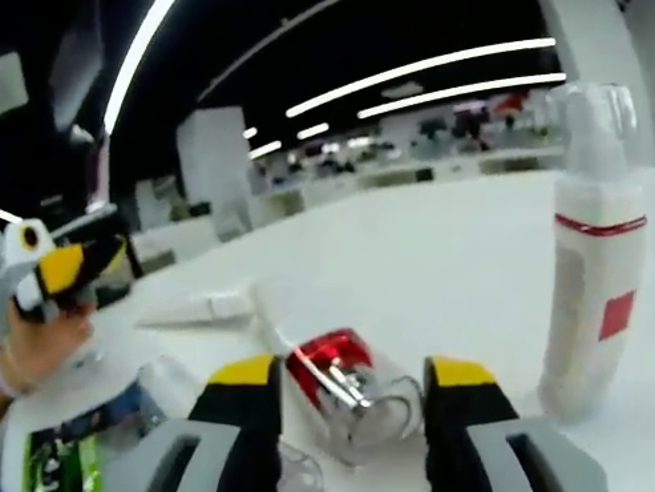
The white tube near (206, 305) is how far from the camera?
About 9.6 inches from the camera.

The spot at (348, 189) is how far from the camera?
About 108.2 inches from the camera.

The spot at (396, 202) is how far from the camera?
About 26.4 inches from the camera.

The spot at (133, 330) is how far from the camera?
About 10.8 inches from the camera.

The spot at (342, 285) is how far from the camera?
About 10.9 inches from the camera.

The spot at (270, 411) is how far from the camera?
About 2.9 inches from the camera.

